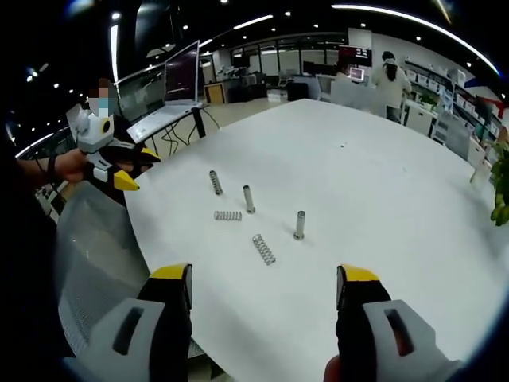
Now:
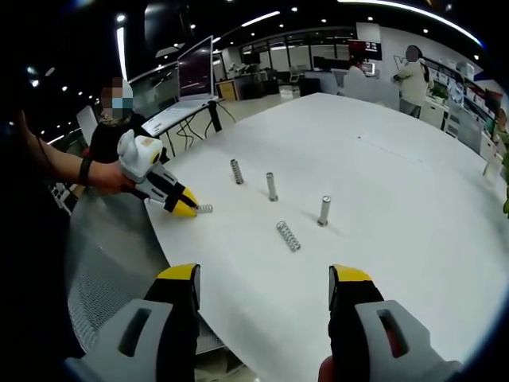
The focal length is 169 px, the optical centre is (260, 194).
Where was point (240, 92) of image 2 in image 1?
[228, 95]
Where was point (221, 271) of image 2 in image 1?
[199, 282]
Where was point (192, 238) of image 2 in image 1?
[171, 248]
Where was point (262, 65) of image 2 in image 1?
[252, 69]
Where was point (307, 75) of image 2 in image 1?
[296, 79]
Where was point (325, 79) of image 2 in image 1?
[313, 84]
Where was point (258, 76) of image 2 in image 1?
[247, 80]
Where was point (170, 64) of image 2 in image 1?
[161, 65]
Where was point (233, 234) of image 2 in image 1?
[210, 246]
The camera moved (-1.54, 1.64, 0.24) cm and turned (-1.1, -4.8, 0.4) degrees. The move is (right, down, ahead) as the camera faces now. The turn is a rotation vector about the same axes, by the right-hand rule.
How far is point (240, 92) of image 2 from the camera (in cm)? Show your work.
Match in image 1: (228, 95)
Lens distortion: too large to triangulate
Estimated depth ≈ 433.4 cm
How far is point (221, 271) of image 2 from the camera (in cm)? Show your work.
Match in image 1: (199, 282)
Lens distortion: too large to triangulate
Estimated depth ≈ 22.8 cm
